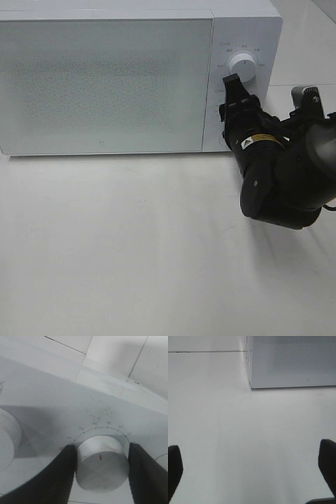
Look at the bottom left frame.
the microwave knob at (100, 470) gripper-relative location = 0.0 centimeters to the left, 0.3 centimeters down, 0.9 centimeters back
